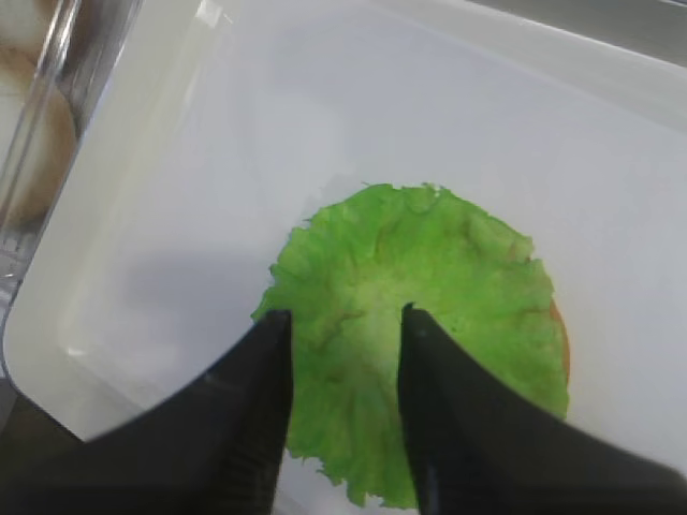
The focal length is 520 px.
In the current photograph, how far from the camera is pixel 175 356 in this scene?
0.817ft

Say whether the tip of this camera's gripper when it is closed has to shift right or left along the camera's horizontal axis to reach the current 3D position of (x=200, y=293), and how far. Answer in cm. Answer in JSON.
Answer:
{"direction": "left", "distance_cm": 6.9}

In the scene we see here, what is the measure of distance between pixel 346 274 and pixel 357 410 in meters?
0.051

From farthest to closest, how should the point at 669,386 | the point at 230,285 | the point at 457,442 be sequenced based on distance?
the point at 230,285 > the point at 669,386 > the point at 457,442

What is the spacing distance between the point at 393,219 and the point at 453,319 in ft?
0.142

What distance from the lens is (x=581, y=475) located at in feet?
0.179

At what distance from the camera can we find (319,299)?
207mm

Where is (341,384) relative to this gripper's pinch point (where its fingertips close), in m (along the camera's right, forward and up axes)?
(-0.001, 0.078, -0.030)

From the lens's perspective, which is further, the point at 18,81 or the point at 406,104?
the point at 18,81

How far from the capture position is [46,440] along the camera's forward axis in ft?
0.826

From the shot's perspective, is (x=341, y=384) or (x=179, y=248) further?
(x=179, y=248)

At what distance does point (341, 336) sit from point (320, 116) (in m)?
0.099

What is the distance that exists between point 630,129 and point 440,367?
0.151 m

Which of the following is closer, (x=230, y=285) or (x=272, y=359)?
(x=272, y=359)

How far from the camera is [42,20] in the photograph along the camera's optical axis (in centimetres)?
26.4

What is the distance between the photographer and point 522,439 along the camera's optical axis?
0.215 ft

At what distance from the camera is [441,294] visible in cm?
19.1

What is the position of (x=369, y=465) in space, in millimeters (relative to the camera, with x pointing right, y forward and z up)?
(8, 193, -82)

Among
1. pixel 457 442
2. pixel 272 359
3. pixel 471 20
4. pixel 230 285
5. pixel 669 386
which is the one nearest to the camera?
pixel 457 442

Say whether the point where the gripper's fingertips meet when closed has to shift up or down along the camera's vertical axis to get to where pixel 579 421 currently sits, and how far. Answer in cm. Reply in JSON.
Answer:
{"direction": "down", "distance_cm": 4.1}

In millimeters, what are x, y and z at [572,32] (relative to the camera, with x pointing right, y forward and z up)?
(87, 204, 80)

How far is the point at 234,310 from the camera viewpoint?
24.1cm

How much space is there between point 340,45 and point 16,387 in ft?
0.709

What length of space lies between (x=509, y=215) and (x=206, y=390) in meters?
0.155

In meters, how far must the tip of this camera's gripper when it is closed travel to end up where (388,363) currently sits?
0.077

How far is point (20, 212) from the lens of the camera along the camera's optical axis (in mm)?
268

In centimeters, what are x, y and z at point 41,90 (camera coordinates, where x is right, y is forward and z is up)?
(-15.2, 26.4, 7.5)
